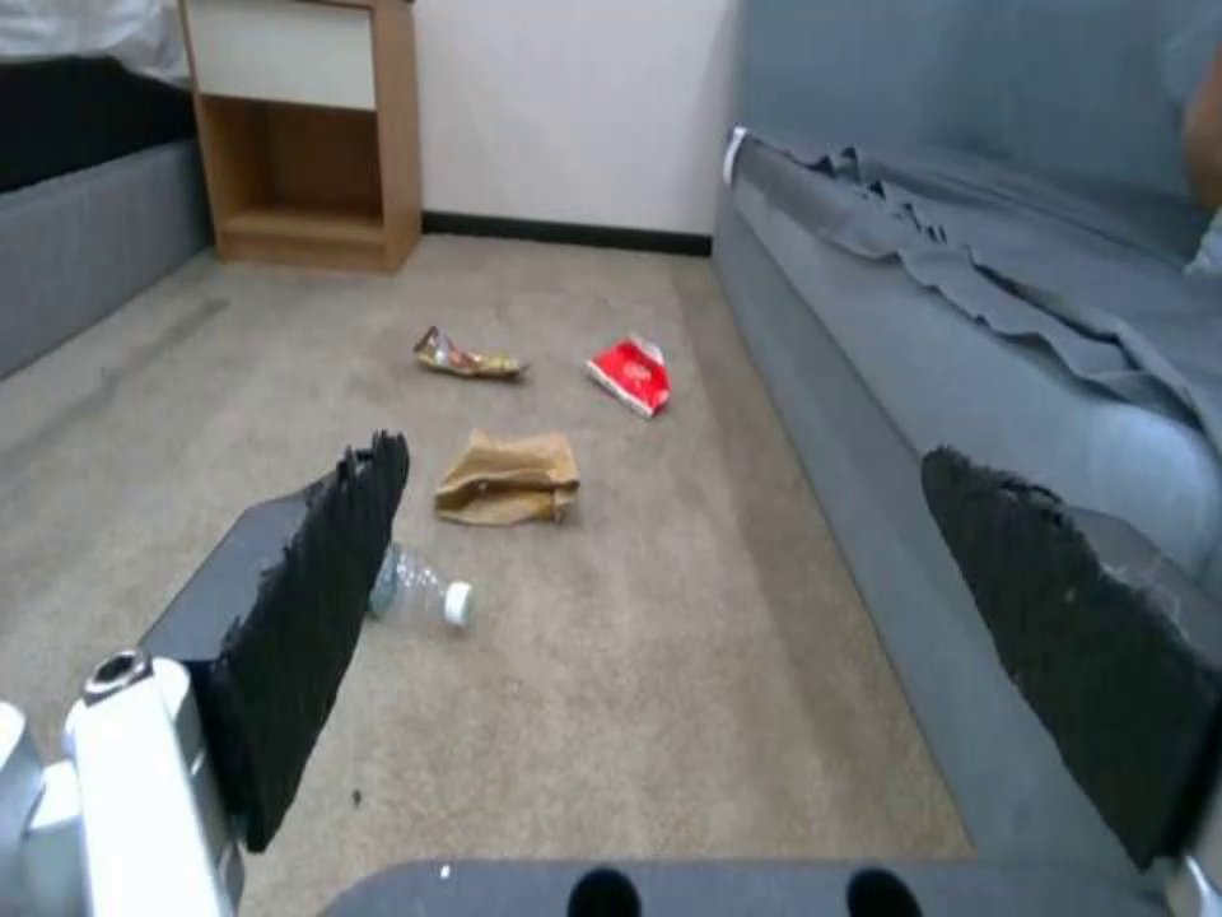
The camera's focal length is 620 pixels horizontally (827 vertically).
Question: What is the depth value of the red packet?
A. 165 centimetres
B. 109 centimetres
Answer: B

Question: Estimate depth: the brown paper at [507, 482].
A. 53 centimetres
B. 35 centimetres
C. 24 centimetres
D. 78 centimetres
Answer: D

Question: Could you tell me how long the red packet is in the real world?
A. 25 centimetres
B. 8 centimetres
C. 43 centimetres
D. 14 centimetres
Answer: D

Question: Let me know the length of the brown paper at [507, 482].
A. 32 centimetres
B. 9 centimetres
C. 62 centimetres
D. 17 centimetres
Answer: D

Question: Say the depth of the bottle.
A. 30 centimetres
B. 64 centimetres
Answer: B

